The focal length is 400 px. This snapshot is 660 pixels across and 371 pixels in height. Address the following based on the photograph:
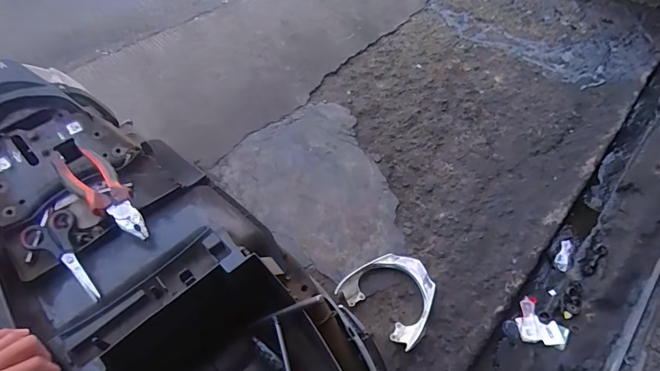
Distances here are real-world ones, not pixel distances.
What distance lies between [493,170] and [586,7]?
1.226 metres

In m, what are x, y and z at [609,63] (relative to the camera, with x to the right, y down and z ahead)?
(1.222, -0.531, 1.724)

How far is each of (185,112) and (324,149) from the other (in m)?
0.691

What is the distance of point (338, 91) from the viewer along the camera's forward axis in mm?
1747

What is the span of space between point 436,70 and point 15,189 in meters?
1.656

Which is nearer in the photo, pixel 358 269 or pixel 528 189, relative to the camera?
pixel 358 269

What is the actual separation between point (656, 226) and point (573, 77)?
0.736 m

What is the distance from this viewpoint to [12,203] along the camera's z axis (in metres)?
0.518

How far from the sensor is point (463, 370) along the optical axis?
1.056 m

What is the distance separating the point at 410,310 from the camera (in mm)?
1159

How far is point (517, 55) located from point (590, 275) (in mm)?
1075

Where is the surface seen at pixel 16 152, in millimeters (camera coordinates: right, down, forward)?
(-424, -45, 534)

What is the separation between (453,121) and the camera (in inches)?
63.61

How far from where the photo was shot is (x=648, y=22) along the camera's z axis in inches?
72.97

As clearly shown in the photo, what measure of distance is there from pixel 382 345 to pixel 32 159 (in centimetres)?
92.3

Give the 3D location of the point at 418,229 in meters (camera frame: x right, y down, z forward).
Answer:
(0.297, 0.147, 1.319)

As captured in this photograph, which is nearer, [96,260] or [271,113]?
[96,260]

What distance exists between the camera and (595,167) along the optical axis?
4.579ft

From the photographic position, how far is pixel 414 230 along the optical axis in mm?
1317

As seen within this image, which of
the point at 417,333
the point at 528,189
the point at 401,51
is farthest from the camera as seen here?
the point at 401,51

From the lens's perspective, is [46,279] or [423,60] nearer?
[46,279]

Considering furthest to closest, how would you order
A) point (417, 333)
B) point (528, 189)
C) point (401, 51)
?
point (401, 51)
point (528, 189)
point (417, 333)

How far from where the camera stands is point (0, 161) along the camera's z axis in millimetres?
524
